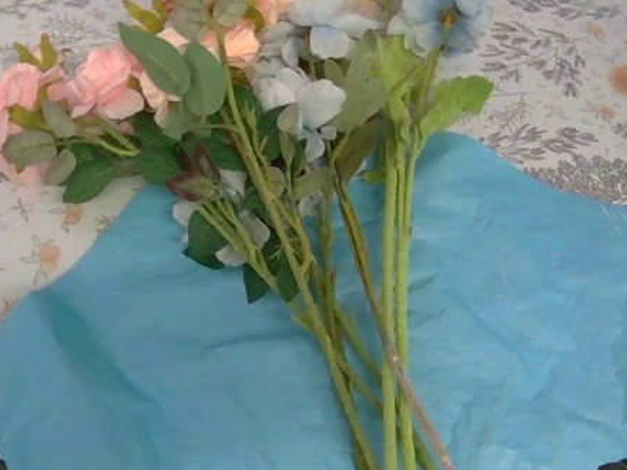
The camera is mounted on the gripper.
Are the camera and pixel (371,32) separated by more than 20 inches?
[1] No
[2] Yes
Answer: [1]
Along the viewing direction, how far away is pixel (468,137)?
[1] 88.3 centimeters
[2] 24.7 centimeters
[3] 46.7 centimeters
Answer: [3]
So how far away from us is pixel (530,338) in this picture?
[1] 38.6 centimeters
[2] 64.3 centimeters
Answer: [1]
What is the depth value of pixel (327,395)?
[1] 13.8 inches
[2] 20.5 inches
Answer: [1]
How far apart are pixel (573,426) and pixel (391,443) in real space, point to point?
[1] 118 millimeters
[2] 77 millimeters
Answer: [1]
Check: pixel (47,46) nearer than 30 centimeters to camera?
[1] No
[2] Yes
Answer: [1]
